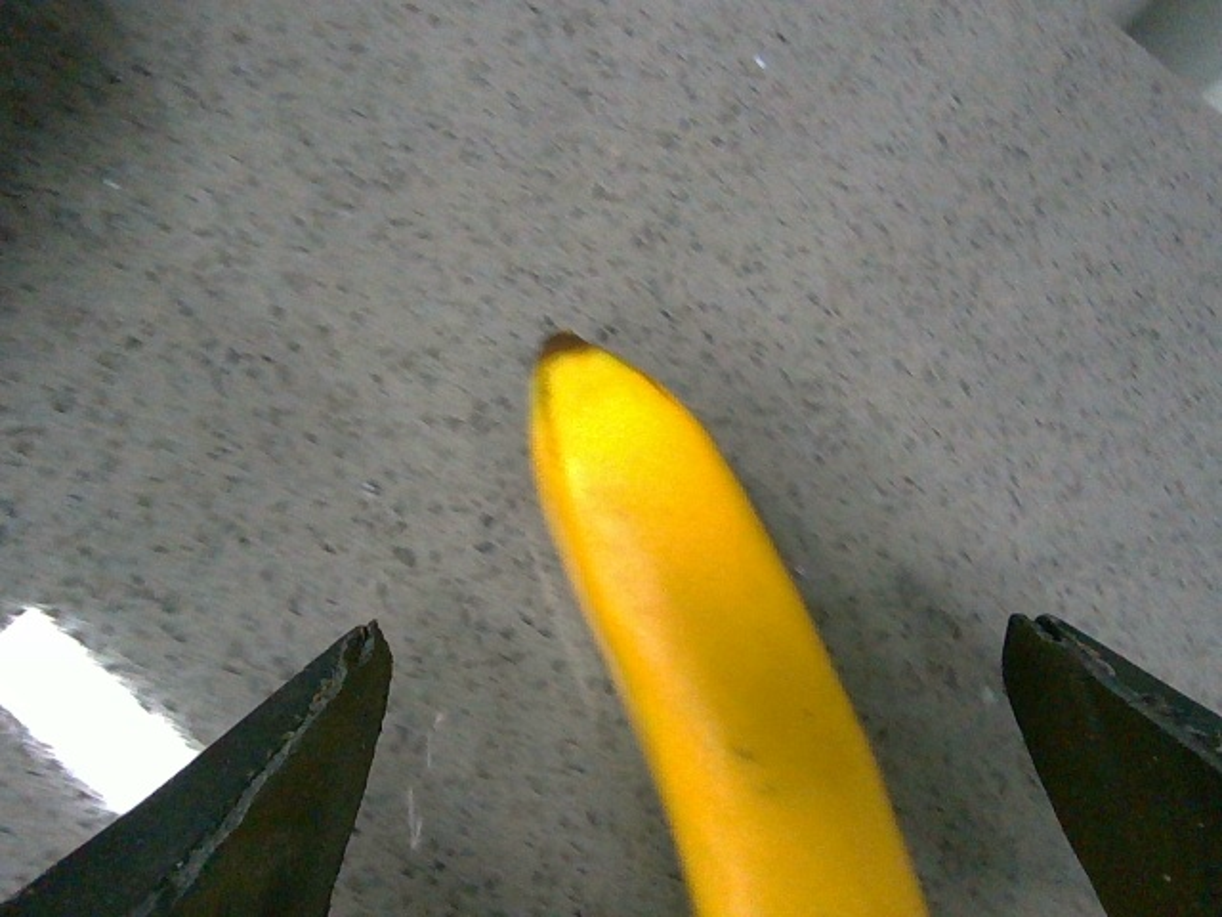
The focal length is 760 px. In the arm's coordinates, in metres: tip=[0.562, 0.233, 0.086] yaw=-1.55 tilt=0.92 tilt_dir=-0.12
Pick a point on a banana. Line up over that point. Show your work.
Banana: at (669, 575)
Spot straight below the gripper: (650, 651)
Gap right in the image ≈ 0.002 m
Gap up in the image ≈ 0.011 m
Image right, in the arm's axes = (cos(yaw), sin(yaw)) = (cos(-1.55), sin(-1.55)) = (0.021, -1.000)
Image up, in the arm's axes = (-sin(yaw), cos(yaw)) = (1.000, 0.021)
Move = gap right × image right + gap up × image up = 0.002 × (0.021, -1.000) + 0.011 × (1.000, 0.021) = (0.011, -0.002) m
Goal = tip + move = (0.562, 0.233) + (0.011, -0.002) = (0.573, 0.231) m
Length of the move = √(0.011² + (-0.002)²) = 0.011 m
Lined up before moving (within 0.02 m)? 0.011 < 0.02, so yes
